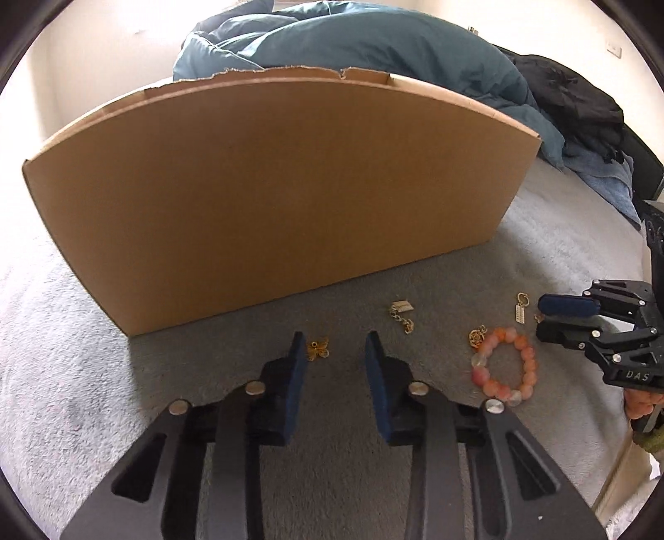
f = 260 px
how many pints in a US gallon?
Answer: 8 pints
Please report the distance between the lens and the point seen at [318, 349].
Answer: Around 125 millimeters.
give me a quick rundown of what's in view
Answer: A cardboard box sits on a soft grey surface, with a beaded bracelet and a few small gold-coloured charms in front of it. Black gripper jaws reach in from the bottom, and another black gripper with a hand near it is at the right edge. Bunched-up fabric and dark clothing are piled behind the box.
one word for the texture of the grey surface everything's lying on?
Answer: Fuzzy
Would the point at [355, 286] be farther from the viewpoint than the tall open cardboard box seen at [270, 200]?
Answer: Yes
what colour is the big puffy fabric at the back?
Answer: Teal blue
